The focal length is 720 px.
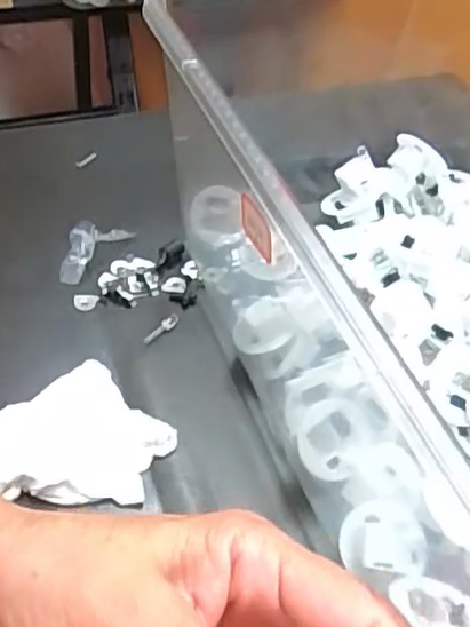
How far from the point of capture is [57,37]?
5.347 ft

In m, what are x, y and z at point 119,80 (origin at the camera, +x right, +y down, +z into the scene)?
(-0.129, -0.257, 0.785)

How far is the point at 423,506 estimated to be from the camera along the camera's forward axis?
29.3 cm

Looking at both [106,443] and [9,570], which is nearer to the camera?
[9,570]

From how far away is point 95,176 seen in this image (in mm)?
469

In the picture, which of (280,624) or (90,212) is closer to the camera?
(280,624)

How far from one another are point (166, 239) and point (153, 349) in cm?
8.0

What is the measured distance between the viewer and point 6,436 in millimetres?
307

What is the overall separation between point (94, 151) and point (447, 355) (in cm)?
27.0

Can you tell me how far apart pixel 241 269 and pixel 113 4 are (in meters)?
0.360

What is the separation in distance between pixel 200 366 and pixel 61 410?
0.260 ft

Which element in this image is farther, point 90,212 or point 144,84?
point 144,84

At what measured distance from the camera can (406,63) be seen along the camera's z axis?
57.8cm

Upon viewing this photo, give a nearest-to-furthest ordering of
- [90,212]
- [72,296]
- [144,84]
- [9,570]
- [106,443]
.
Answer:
[9,570], [106,443], [72,296], [90,212], [144,84]

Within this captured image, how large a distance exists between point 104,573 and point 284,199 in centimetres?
12.4

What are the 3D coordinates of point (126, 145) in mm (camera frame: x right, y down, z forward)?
(-76, -116, 491)

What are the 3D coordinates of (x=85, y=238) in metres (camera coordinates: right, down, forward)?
(-0.087, -0.043, 0.408)

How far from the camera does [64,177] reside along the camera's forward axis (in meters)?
0.450

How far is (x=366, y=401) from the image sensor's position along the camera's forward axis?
1.103ft

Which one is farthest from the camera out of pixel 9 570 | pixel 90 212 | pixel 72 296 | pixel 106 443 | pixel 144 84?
pixel 144 84

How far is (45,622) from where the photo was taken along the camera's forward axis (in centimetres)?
17.8

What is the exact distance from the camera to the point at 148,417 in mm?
337

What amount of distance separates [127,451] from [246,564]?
14.1cm
